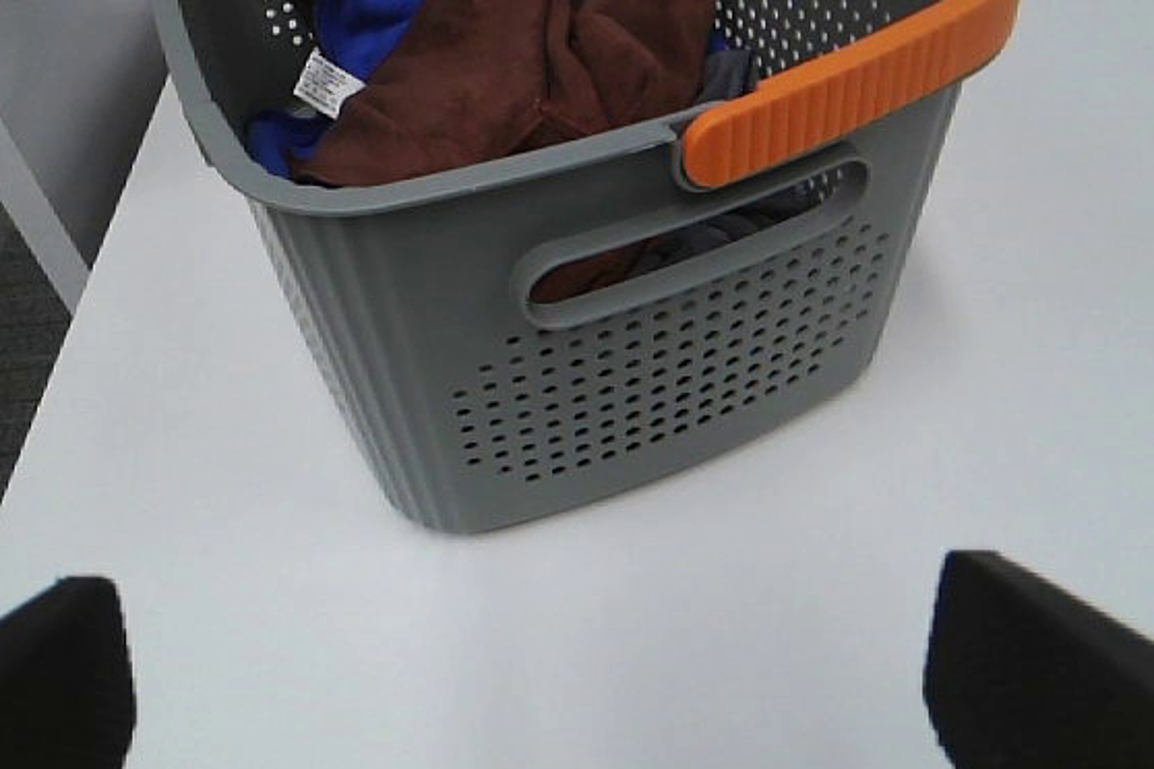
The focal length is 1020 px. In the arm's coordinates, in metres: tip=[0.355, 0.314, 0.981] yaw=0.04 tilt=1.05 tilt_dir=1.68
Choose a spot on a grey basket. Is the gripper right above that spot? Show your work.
Grey basket: pixel (629, 360)
Going straight down, the gripper lands: below the picture
Error right in the picture ~ 0.023 m
Error up in the picture ~ 0.177 m
Picture right, in the arm's axes = (cos(yaw), sin(yaw)) = (cos(0.04), sin(0.04)) = (0.999, 0.040)
Picture up, in the arm's axes = (-sin(yaw), cos(yaw)) = (-0.040, 0.999)
Move = error right * picture right + error up * picture up = 0.023 * (0.999, 0.040) + 0.177 * (-0.040, 0.999) = (0.016, 0.178) m
New position = tip + move = (0.355, 0.314) + (0.016, 0.178) = (0.371, 0.492) m
Length of the move = sqrt(0.016**2 + 0.178**2) = 0.179 m
Lined up (within 0.02 m)? 0.179 >= 0.02, so no
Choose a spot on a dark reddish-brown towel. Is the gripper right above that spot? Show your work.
Dark reddish-brown towel: pixel (526, 52)
Going straight down, the gripper lands: below the picture
Error right in the picture ~ -0.013 m
Error up in the picture ~ 0.373 m
Picture right, in the arm's axes = (cos(yaw), sin(yaw)) = (cos(0.04), sin(0.04)) = (0.999, 0.040)
Picture up, in the arm's axes = (-sin(yaw), cos(yaw)) = (-0.040, 0.999)
Move = error right * picture right + error up * picture up = -0.013 * (0.999, 0.040) + 0.373 * (-0.040, 0.999) = (-0.028, 0.372) m
New position = tip + move = (0.355, 0.314) + (-0.028, 0.372) = (0.327, 0.686) m
Length of the move = sqrt((-0.028)**2 + 0.372**2) = 0.373 m
Lined up (within 0.02 m)? 0.373 >= 0.02, so no
